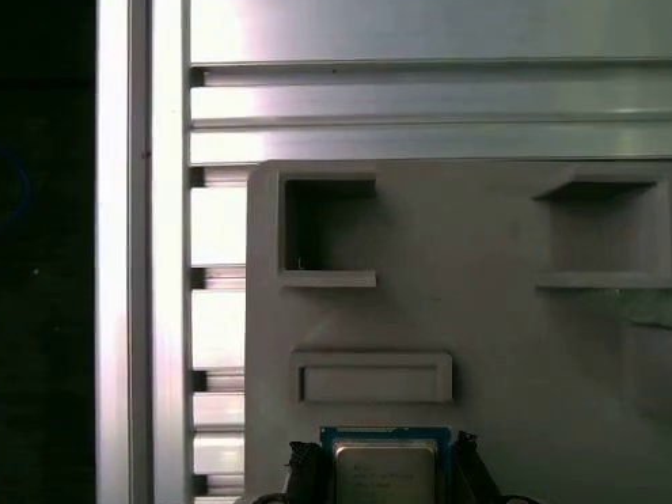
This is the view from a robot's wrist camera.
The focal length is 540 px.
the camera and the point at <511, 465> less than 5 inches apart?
no

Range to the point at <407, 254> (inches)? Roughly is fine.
roughly 8 inches

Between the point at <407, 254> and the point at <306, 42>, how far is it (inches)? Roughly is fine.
roughly 4 inches

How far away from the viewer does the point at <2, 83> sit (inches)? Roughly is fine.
roughly 44 inches

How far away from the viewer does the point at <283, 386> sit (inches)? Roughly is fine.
roughly 8 inches

